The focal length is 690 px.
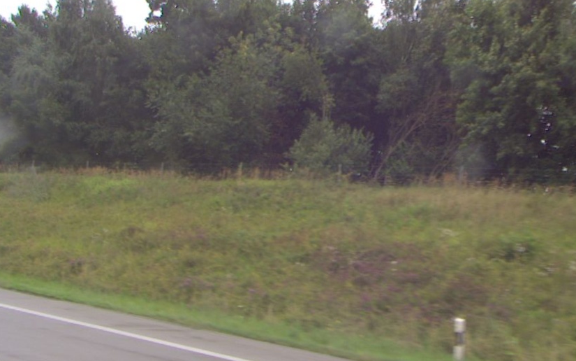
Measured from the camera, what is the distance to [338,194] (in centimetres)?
2787

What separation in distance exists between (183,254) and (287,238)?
3560mm

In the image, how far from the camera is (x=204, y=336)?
1377 cm

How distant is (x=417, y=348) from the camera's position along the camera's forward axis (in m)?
15.4

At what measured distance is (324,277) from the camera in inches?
805

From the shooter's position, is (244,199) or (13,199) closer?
(244,199)

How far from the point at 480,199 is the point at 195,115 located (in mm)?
24777

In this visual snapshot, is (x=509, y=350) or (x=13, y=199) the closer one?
(x=509, y=350)

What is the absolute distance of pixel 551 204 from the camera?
2357cm

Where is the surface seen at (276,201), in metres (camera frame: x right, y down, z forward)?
(-0.45, 0.84, 28.24)

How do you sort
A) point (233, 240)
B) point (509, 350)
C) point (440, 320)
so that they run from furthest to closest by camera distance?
point (233, 240), point (440, 320), point (509, 350)

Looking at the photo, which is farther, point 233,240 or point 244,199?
point 244,199

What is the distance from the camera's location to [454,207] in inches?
961

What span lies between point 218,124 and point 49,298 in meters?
24.7

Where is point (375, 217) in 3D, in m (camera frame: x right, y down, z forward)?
(3.20, 1.28, 25.02)

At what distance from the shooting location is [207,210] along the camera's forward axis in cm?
2917

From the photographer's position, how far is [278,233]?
24.6m

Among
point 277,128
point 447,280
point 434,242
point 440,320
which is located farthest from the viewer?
point 277,128

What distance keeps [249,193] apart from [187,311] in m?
13.0

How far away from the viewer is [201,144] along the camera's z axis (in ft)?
139

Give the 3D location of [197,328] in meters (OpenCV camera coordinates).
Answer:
(-1.99, 3.14, 15.21)

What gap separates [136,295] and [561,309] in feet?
41.9

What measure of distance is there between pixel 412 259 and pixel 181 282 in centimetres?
725
